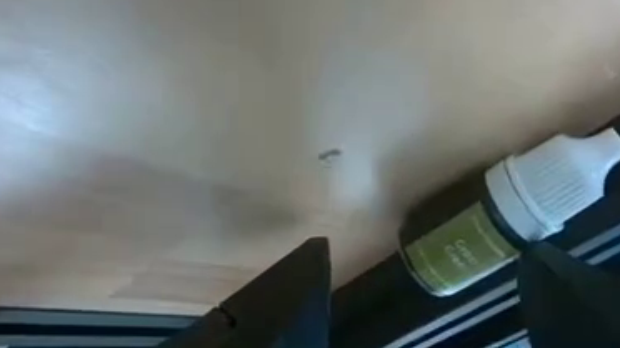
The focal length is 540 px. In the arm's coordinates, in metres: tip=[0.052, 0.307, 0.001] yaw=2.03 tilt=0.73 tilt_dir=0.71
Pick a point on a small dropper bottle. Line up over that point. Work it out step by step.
Small dropper bottle: pixel (505, 222)
Going straight down, the gripper lands at: (423, 247)
Offset right in the picture ≈ 0.016 m
Offset up in the picture ≈ 0.009 m
Picture right, in the arm's axes = (cos(yaw), sin(yaw)) = (cos(2.03), sin(2.03)) = (-0.443, 0.896)
Picture up, in the arm's axes = (-sin(yaw), cos(yaw)) = (-0.896, -0.443)
Move = offset right × picture right + offset up × picture up = 0.016 × (-0.443, 0.896) + 0.009 × (-0.896, -0.443) = (-0.015, 0.010) m
Goal = tip + move = (0.052, 0.307) + (-0.015, 0.010) = (0.037, 0.317) m
Distance to move = √((-0.015)² + 0.010²) = 0.018 m
Lined up already (within 0.02 m)? 0.018 < 0.02, so yes
